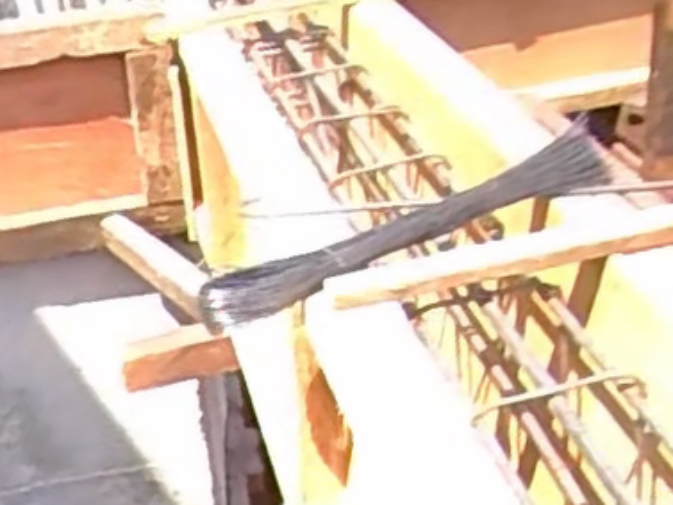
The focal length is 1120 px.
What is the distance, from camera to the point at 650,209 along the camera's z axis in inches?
40.69

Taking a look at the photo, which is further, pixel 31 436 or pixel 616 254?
pixel 31 436

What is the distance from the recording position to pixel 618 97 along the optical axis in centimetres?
198.6

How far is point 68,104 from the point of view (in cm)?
191.9

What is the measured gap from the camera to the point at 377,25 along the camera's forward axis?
169.7 centimetres

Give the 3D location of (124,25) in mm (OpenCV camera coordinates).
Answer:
(-343, -367, 1803)

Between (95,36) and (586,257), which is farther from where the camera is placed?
(95,36)

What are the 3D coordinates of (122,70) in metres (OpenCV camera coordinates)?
(-0.361, -0.308, 1.878)

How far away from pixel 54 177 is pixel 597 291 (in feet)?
3.969

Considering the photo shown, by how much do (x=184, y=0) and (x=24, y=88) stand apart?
31.4cm

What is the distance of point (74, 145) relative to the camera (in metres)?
1.954

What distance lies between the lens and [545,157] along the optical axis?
1092 millimetres

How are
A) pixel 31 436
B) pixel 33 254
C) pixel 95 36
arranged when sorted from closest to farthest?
pixel 95 36, pixel 33 254, pixel 31 436

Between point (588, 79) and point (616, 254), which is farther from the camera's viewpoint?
point (588, 79)

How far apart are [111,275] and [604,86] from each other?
930 millimetres

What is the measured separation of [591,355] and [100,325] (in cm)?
129.5

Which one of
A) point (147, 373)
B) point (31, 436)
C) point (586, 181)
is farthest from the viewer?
point (31, 436)

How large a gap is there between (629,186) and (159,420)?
1336mm

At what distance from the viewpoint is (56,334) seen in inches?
82.17

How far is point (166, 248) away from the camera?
1.936m

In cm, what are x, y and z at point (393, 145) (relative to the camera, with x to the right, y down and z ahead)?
(7.3, -13.9, 148.0)

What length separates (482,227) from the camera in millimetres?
1164

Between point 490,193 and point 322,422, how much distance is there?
0.321 metres
